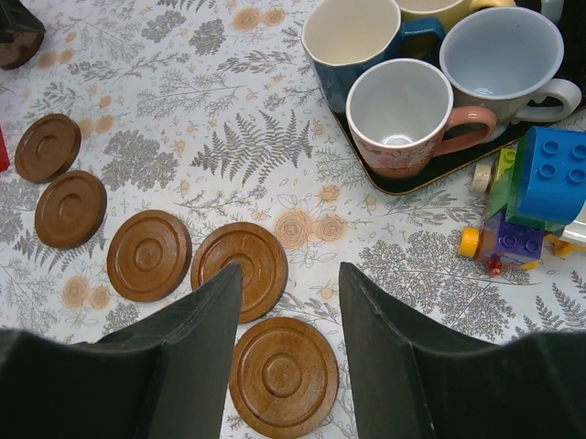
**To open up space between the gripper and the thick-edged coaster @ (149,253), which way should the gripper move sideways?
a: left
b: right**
b: right

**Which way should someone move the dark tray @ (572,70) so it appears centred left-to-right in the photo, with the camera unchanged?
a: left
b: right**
a: left

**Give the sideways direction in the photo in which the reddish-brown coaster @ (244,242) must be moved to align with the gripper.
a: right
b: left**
a: right

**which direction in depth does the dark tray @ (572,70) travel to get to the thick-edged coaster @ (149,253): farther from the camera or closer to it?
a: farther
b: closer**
a: farther

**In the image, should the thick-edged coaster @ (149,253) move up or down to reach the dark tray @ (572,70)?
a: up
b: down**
a: up

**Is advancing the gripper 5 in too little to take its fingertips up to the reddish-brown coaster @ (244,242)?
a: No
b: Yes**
b: Yes

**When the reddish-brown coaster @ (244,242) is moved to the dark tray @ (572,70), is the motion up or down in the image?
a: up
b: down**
a: up

